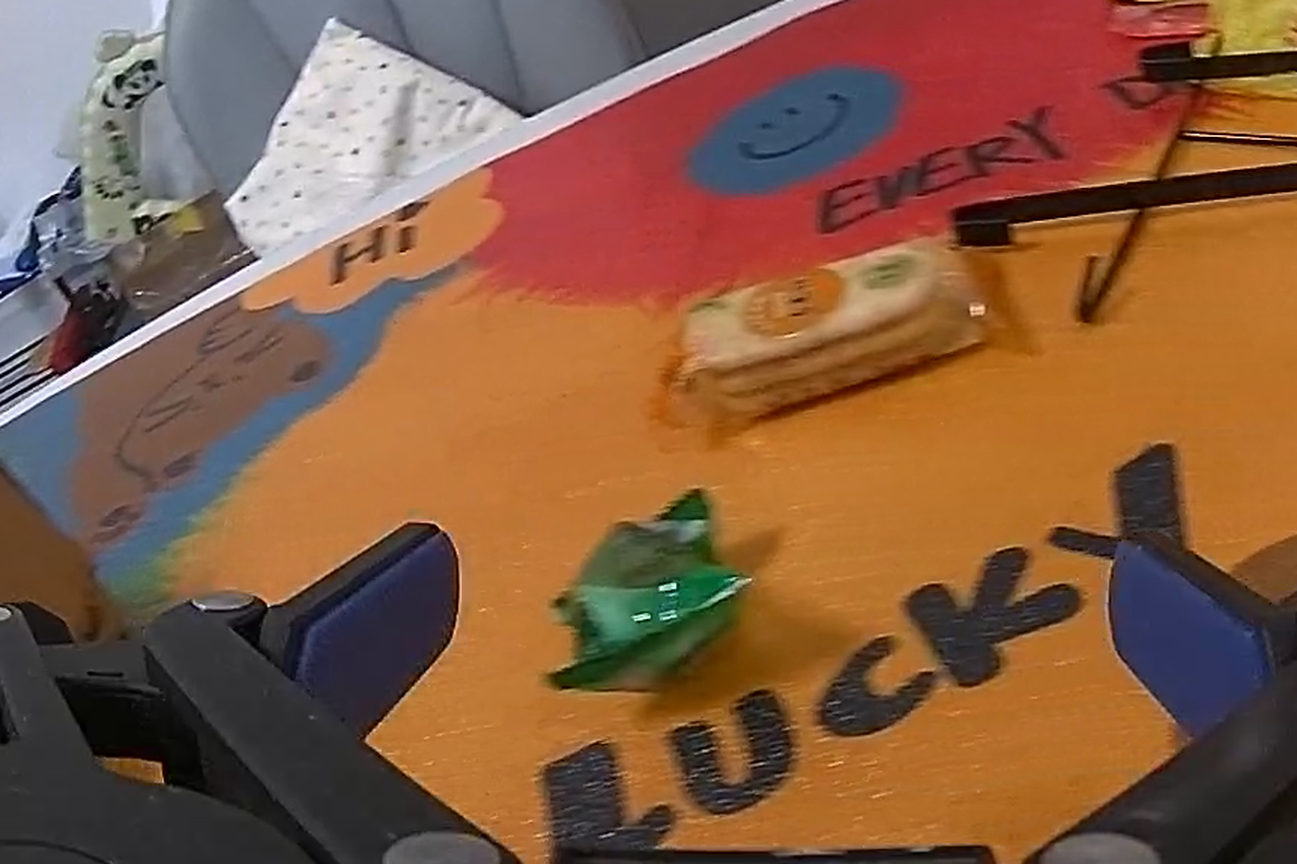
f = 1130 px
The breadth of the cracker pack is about 0.037 m.
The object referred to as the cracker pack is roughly 0.089 m long.
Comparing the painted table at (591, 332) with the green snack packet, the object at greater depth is the painted table.
